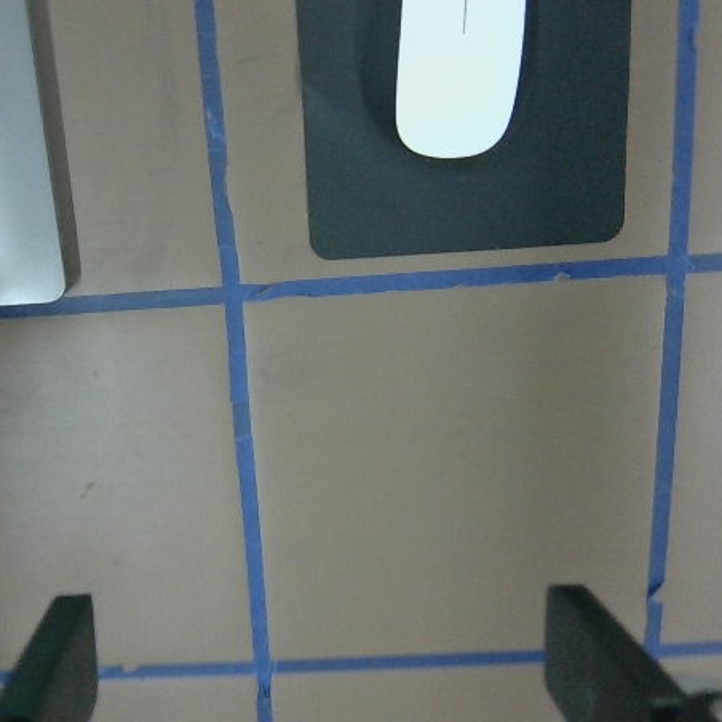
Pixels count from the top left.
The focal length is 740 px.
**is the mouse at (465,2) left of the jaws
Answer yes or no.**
No

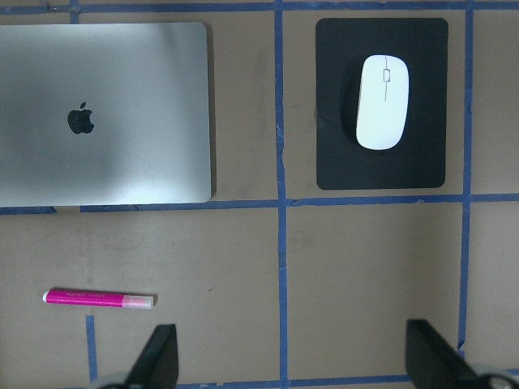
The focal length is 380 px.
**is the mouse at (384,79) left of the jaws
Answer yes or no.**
No

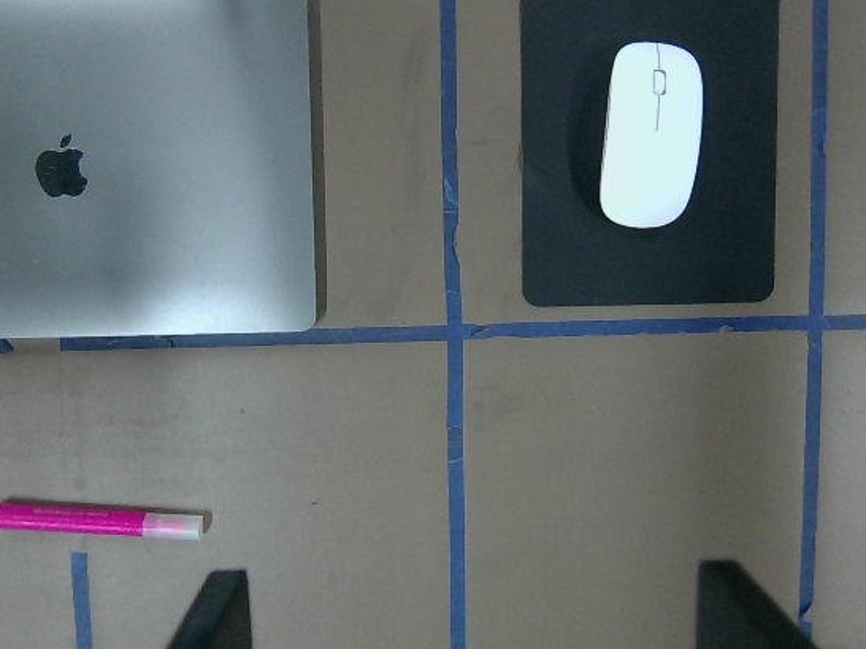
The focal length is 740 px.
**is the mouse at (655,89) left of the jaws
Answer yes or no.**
No

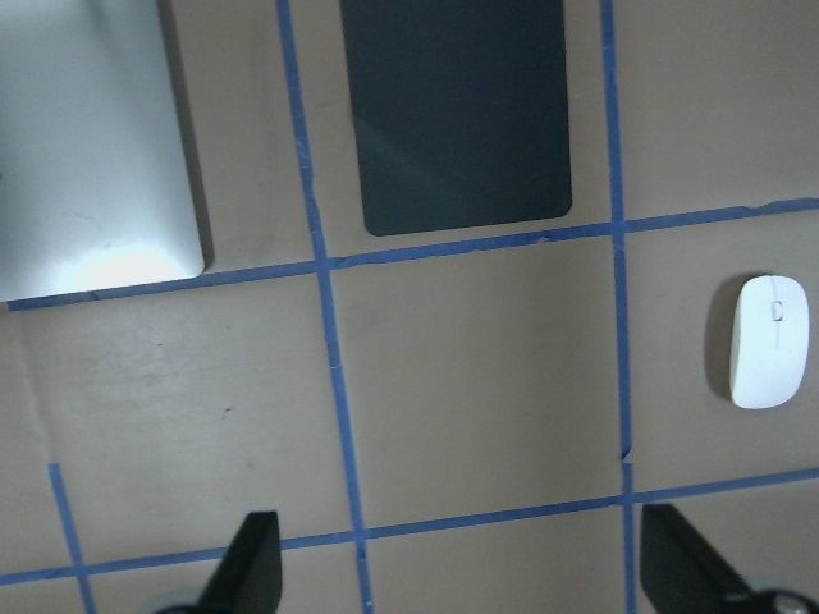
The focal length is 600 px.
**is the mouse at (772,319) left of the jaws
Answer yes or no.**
No

